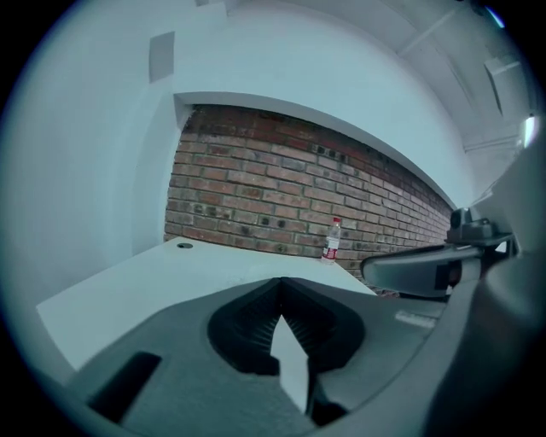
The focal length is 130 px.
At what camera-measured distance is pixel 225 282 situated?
307 millimetres

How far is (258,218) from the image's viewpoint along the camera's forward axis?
57.6cm

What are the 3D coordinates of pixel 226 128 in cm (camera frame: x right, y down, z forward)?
(-23.2, -42.7, 52.1)

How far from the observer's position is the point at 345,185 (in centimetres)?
61.9

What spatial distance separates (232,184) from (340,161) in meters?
0.56

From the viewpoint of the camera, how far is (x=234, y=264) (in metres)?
0.42

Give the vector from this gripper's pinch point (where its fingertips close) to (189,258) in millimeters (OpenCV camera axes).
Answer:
(-297, 84, 270)

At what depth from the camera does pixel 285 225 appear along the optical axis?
23.41 inches

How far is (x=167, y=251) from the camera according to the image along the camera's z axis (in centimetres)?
37.3

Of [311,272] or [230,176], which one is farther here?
[230,176]

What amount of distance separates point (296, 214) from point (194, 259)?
0.46 meters

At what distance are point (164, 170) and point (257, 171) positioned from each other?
0.44 metres

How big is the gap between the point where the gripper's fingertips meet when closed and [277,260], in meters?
0.44

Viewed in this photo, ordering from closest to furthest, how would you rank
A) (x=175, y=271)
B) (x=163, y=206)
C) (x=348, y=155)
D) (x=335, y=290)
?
(x=335, y=290) < (x=175, y=271) < (x=163, y=206) < (x=348, y=155)

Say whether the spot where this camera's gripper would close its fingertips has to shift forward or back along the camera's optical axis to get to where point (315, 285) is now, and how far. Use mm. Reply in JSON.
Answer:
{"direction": "back", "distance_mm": 19}

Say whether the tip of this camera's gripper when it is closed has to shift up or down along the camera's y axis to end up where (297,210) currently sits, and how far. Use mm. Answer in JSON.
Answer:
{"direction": "up", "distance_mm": 88}

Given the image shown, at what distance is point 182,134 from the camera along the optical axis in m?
0.49

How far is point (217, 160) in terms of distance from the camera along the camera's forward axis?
53.1cm

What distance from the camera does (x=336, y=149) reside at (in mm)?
597

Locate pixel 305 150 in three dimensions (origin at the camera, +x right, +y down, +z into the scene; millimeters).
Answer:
(149, -328, 578)

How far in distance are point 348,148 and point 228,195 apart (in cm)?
67.8

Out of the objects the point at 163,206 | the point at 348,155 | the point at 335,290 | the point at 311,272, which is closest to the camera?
the point at 335,290

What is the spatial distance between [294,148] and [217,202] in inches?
17.49

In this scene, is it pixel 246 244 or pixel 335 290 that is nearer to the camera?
pixel 335 290

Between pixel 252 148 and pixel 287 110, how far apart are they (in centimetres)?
23.3

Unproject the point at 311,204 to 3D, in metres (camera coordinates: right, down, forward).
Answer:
(0.176, -0.065, 0.603)
